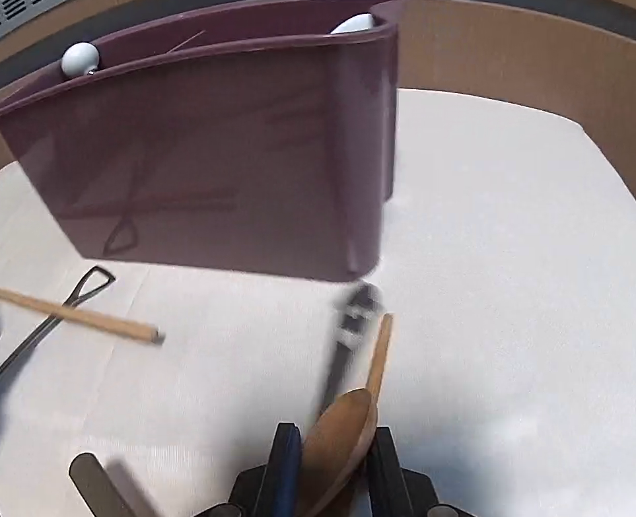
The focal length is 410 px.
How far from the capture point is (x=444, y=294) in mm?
164

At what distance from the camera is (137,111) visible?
0.127m

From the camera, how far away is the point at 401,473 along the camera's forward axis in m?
0.087

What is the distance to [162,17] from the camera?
282 mm

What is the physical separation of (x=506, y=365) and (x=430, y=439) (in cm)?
4.2

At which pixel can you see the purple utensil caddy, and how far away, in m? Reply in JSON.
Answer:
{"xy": [231, 150], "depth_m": 0.133}

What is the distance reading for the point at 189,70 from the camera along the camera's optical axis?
0.366ft

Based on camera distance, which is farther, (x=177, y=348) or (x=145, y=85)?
(x=177, y=348)

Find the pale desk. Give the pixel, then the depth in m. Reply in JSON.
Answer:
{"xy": [568, 348], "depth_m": 0.138}

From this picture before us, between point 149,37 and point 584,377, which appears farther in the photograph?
point 149,37

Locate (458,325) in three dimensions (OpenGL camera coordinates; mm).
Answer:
(55, -25, -152)

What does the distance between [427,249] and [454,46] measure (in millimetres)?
195

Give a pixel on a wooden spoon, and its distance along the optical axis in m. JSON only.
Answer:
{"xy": [340, 421], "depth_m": 0.119}

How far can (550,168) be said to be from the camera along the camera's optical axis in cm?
22.7

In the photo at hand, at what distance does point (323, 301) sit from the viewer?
16.7 cm

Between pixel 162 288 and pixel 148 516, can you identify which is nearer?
pixel 148 516

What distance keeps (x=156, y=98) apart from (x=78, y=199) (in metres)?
0.082

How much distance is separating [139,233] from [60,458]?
0.107 metres

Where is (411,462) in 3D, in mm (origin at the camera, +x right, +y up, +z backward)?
(30, -65, -116)

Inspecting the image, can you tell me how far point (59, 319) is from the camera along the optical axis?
0.180 meters
